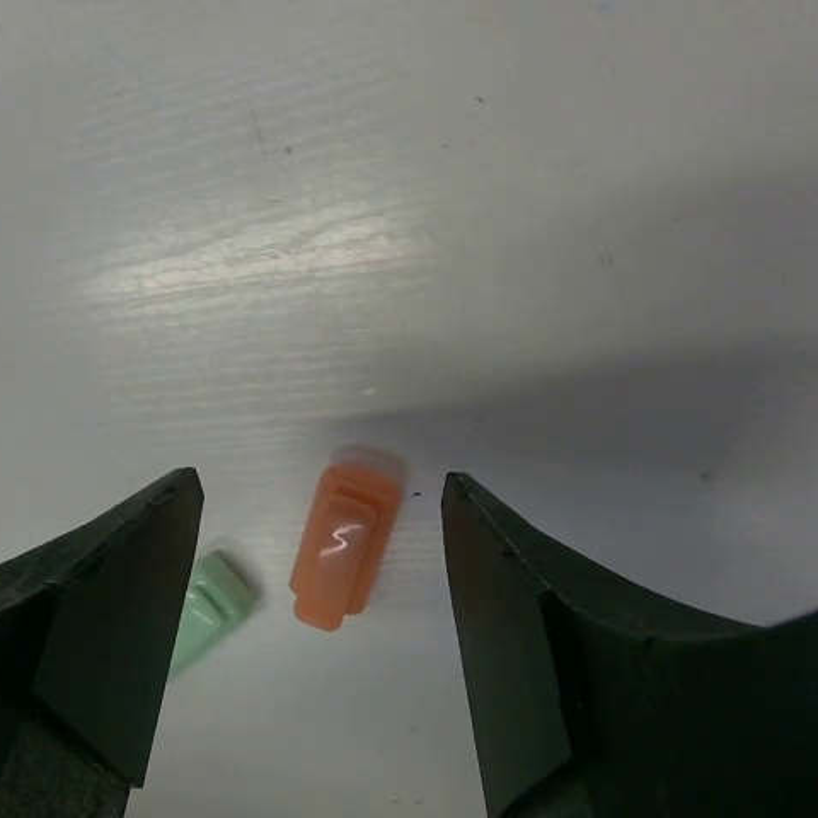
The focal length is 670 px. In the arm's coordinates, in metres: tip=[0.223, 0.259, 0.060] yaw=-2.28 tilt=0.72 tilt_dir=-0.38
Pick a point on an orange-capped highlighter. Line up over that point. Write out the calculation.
Orange-capped highlighter: at (357, 501)
Where the gripper would land: (366, 442)
Offset right in the picture ≈ 0.000 m
Offset up in the picture ≈ -0.014 m
Picture right, in the arm's axes = (cos(yaw), sin(yaw)) = (cos(-2.28), sin(-2.28)) = (-0.651, -0.759)
Picture up, in the arm's axes = (-sin(yaw), cos(yaw)) = (0.759, -0.651)
Move = offset right · picture right + offset up · picture up = 0.000 · (-0.651, -0.759) + (-0.014) · (0.759, -0.651) = (-0.011, 0.009) m
Target = tip + move = (0.223, 0.259) + (-0.011, 0.009) = (0.212, 0.268) m
Distance to move = √((-0.011)² + 0.009²) = 0.014 m
Already lined up (within 0.02 m)? 0.014 < 0.02, so yes
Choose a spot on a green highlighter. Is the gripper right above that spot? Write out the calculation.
Green highlighter: at (220, 600)
Where the gripper would land: (366, 442)
Offset right in the picture ≈ -0.041 m
Offset up in the picture ≈ -0.048 m
Picture right, in the arm's axes = (cos(yaw), sin(yaw)) = (cos(-2.28), sin(-2.28)) = (-0.651, -0.759)
Picture up, in the arm's axes = (-sin(yaw), cos(yaw)) = (0.759, -0.651)
Move = offset right · picture right + offset up · picture up = -0.041 · (-0.651, -0.759) + (-0.048) · (0.759, -0.651) = (-0.010, 0.062) m
Target = tip + move = (0.223, 0.259) + (-0.010, 0.062) = (0.213, 0.321) m
Distance to move = √((-0.010)² + 0.062²) = 0.063 m
Lined up (within 0.02 m)? 0.063 ≥ 0.02, so no
